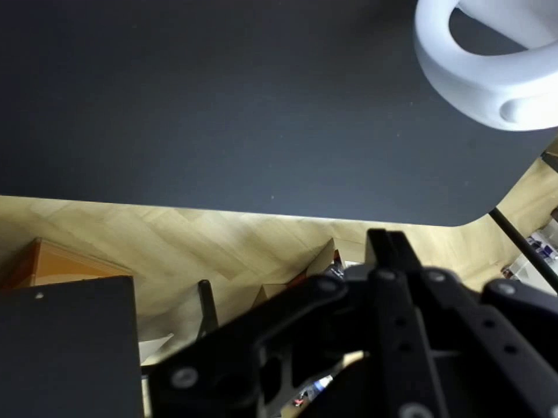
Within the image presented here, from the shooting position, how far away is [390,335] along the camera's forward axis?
0.299 ft

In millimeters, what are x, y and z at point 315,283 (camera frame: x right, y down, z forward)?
(10, 21, 119)

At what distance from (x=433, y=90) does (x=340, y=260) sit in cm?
132.3

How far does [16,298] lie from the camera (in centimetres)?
59.4

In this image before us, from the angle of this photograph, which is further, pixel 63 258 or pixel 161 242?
pixel 161 242

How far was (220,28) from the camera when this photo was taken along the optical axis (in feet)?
0.961

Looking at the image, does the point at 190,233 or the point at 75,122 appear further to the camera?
the point at 190,233

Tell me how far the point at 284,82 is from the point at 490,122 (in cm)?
17.1

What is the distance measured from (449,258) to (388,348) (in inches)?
88.70

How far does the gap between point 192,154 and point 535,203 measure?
215.0cm

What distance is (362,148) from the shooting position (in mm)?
403

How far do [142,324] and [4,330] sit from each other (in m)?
1.187

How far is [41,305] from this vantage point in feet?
1.953

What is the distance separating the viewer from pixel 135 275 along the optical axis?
1.500 meters

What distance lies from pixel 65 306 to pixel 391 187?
0.462 meters

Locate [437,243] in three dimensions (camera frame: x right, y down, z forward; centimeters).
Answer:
(77.6, 17.0, 203.6)

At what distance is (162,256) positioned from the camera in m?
1.470

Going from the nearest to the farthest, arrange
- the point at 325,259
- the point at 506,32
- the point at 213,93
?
the point at 506,32, the point at 213,93, the point at 325,259

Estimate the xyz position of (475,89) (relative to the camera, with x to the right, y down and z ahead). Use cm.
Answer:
(9.2, -5.6, 19.3)

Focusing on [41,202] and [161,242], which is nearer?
[41,202]

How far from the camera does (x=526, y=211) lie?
2.060m

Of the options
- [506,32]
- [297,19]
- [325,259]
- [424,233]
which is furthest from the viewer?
[424,233]

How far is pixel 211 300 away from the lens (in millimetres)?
1603
